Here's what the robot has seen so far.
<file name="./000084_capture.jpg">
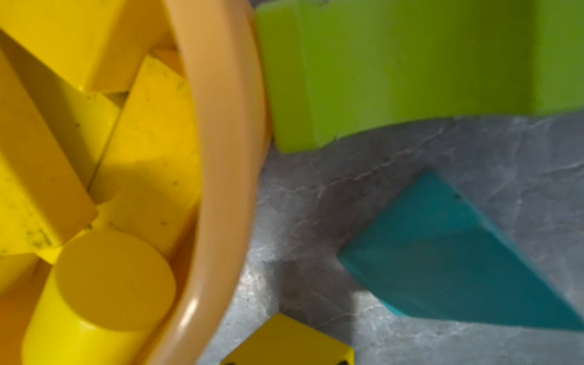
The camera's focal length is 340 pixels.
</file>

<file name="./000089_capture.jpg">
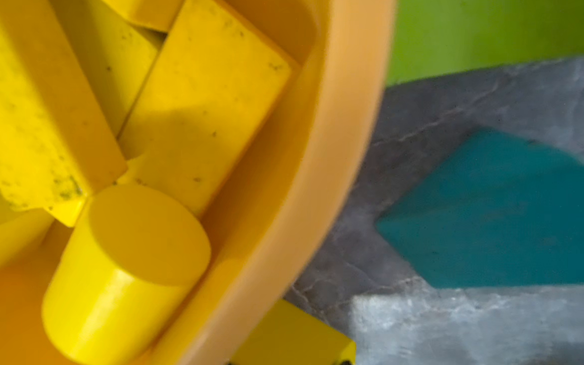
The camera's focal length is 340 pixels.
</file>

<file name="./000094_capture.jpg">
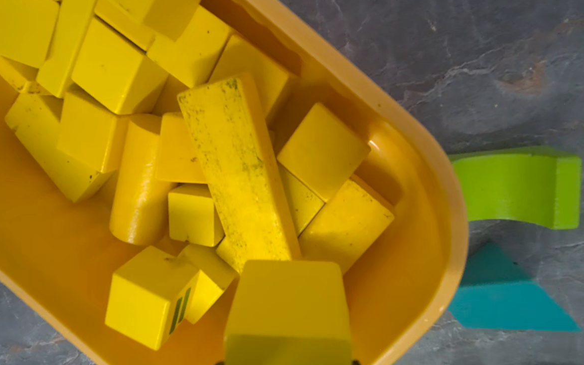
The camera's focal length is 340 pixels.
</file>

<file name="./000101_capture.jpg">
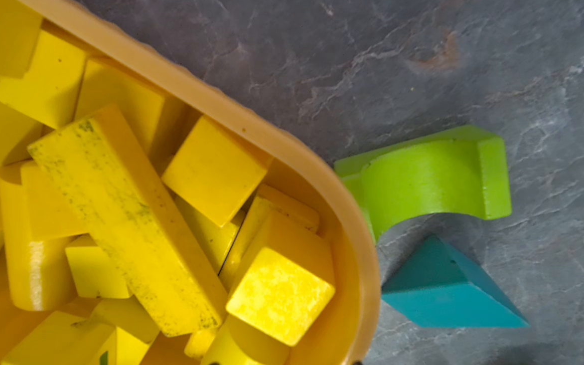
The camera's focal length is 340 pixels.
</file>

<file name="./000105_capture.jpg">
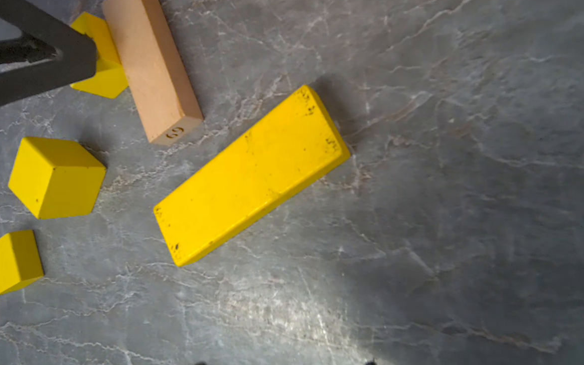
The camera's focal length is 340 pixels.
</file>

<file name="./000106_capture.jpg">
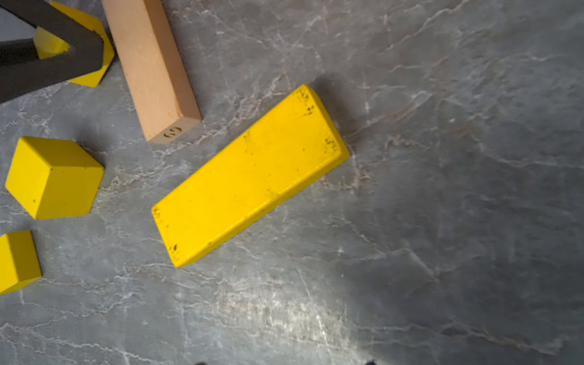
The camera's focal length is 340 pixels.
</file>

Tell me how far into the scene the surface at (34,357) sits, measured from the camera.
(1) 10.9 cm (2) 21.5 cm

2

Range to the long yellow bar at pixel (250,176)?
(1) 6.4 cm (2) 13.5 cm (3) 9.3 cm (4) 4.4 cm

2

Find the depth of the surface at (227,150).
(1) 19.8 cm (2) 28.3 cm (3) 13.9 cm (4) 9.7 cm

3

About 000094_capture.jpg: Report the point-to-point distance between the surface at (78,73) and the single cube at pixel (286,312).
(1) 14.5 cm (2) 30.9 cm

1

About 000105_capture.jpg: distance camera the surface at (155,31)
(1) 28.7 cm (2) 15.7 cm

2

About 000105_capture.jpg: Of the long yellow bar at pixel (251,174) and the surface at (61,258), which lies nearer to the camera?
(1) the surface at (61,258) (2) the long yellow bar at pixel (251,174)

2

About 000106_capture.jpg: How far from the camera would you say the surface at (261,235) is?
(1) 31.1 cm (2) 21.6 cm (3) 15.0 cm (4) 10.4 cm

3

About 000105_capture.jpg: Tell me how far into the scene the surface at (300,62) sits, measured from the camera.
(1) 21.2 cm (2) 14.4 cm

2

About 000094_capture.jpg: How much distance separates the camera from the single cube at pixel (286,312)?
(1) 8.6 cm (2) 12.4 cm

1

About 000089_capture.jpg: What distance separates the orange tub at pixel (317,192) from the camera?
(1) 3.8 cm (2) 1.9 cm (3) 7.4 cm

1

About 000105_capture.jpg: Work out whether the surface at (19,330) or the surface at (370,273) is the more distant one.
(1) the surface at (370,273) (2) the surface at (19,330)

2

